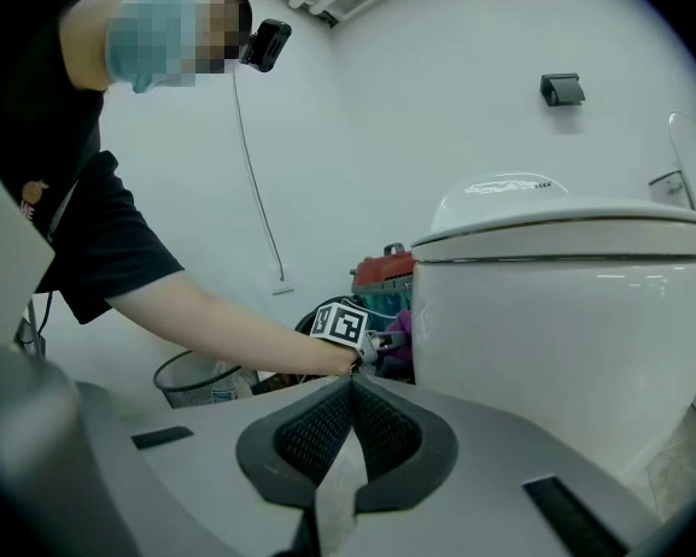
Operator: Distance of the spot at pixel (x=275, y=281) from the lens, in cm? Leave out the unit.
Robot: 63.7
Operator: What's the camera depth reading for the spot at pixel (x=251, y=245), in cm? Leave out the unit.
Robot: 58.2
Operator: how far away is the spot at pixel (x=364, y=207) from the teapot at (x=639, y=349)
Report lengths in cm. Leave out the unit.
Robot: No teapot in view.
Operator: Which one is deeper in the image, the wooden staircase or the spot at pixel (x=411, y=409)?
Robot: Wooden staircase not visible.
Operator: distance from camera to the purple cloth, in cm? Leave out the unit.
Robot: 38.3
